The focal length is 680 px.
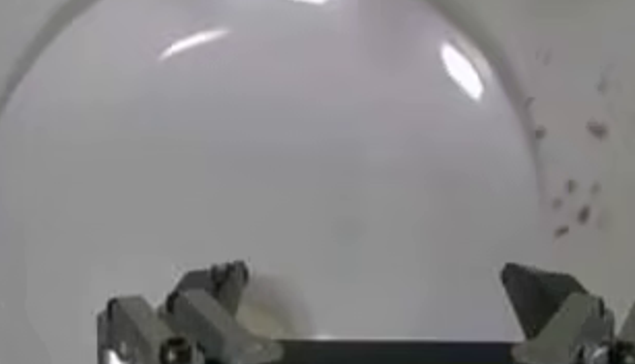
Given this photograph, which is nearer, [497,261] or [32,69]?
[32,69]

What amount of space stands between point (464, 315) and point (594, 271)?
95mm

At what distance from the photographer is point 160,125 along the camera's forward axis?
391mm

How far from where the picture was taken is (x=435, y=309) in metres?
0.420

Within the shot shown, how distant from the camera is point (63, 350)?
387 millimetres

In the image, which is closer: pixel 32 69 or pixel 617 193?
pixel 32 69

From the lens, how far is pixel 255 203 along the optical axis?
0.402m

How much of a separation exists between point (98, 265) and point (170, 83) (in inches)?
4.31

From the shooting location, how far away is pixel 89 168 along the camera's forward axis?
38.4 centimetres

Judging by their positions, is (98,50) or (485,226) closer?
(98,50)

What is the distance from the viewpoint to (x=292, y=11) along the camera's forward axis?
394 millimetres

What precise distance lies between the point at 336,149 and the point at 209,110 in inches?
3.08

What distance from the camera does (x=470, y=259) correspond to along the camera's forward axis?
421mm

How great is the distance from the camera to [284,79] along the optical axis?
400 mm

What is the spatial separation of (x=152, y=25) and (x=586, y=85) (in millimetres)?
279

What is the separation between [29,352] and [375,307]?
194 mm

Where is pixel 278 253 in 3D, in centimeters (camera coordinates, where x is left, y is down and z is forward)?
(2.3, 4.1, 40.6)

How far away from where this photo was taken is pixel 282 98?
401 millimetres

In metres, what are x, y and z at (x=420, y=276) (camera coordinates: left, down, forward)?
(-0.064, 0.056, 0.418)

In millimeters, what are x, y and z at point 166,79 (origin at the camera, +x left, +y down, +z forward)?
(86, -59, 388)

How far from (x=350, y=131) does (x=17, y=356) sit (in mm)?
221
